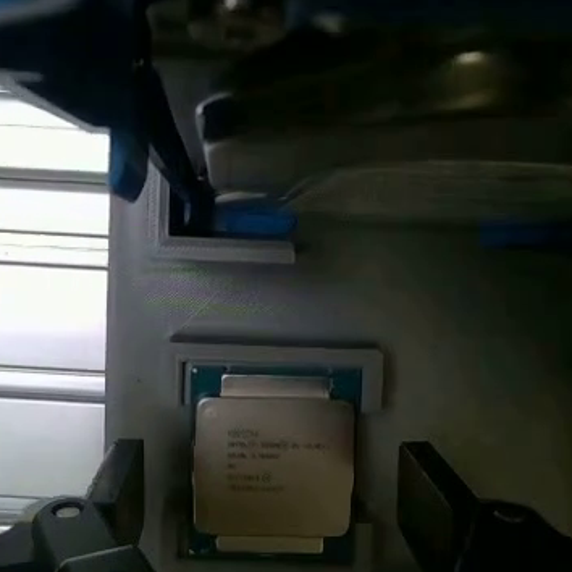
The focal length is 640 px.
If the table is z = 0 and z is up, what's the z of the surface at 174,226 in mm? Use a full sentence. Relative to the table, the height of the surface at 174,226 is 38 mm.
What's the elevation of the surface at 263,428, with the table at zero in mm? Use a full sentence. Measured up from the table, the surface at 263,428 is at 17 mm.
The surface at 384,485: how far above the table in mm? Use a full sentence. The surface at 384,485 is 0 mm above the table.
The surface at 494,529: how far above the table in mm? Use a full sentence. Measured up from the table, the surface at 494,529 is at 77 mm.
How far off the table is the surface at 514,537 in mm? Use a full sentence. The surface at 514,537 is 80 mm above the table.
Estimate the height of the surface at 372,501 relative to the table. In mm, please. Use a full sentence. Measured up from the table, the surface at 372,501 is at 0 mm.
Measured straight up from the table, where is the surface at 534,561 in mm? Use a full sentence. Relative to the table, the height of the surface at 534,561 is 85 mm.
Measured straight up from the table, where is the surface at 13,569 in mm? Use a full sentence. Relative to the table, the height of the surface at 13,569 is 87 mm.
